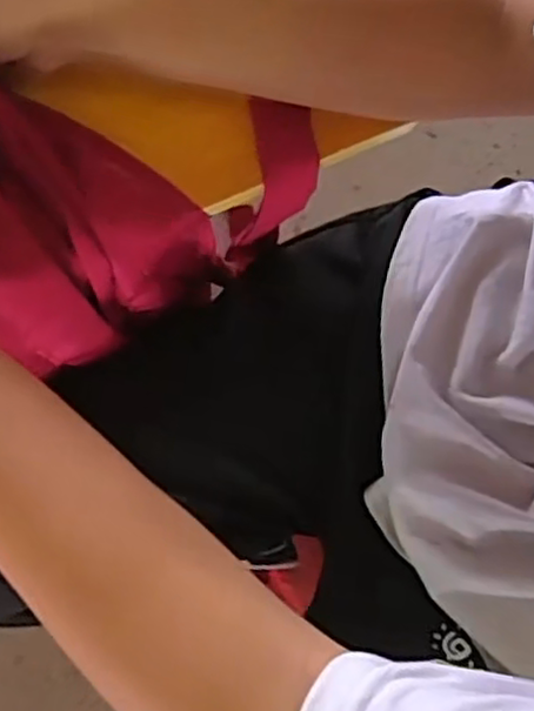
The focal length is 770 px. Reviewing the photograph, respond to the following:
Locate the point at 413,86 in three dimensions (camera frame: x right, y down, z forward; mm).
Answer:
(78, -145, 394)

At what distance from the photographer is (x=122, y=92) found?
41.3cm

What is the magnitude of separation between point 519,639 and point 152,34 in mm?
400

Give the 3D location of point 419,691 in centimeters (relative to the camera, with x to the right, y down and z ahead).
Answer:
(4.9, 10.6, 28.0)

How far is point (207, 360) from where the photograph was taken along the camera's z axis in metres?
0.506

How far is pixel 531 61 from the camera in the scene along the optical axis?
1.241 feet

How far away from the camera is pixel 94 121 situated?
0.410 m

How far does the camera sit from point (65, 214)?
1.267 feet

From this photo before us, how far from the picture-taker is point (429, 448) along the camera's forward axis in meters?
0.472

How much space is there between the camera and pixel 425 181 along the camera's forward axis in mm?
629

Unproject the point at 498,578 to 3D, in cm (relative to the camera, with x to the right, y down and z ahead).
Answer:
(12.9, 12.0, 47.2)

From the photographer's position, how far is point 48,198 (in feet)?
1.243

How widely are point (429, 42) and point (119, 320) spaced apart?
0.818 feet

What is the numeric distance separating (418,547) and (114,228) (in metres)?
0.258

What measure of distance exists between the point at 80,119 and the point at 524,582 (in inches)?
14.17

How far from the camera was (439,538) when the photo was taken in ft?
1.577

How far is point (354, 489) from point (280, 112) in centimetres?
24.3
